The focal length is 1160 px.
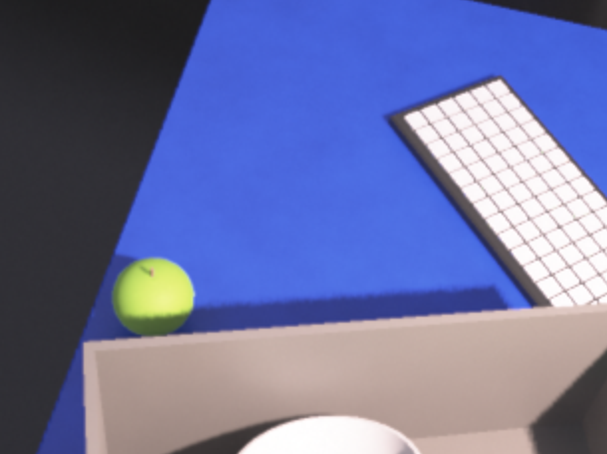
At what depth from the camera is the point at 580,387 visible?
85.9 centimetres

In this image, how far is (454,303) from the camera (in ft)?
3.19

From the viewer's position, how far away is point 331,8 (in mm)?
1178

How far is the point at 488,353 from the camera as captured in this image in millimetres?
797

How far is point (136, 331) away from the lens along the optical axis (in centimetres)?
90.6

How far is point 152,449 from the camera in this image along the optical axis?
2.760ft

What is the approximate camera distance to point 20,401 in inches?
70.36
